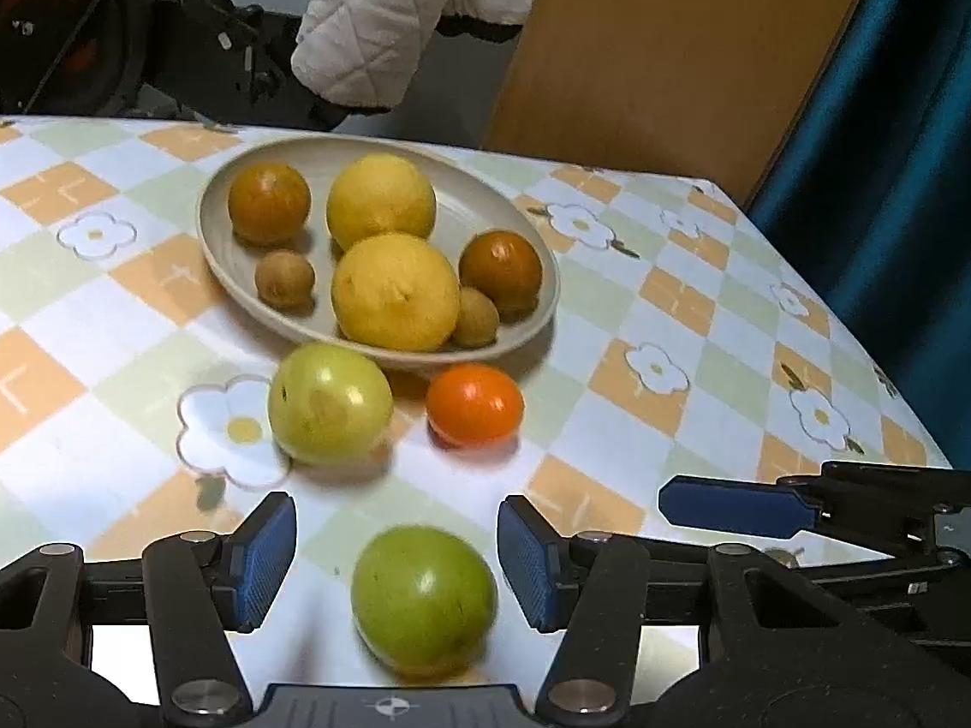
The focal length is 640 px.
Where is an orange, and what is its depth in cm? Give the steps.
Position in the image: (268, 196)
Edge pixels: (227, 204), (310, 204)
Size in pixels = 310 - 227 = 83 px
Physical size: about 4.2 cm
Distance = focal length * physical size / size in pixels = 640 * 4.2 / 83 = 32.4 cm
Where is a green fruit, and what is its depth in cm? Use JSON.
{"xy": [425, 602], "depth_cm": 18.0}
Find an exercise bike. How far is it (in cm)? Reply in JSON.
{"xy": [73, 22], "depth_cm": 95.8}
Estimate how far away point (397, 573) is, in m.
0.184
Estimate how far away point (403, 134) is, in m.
1.326
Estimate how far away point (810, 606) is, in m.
0.070
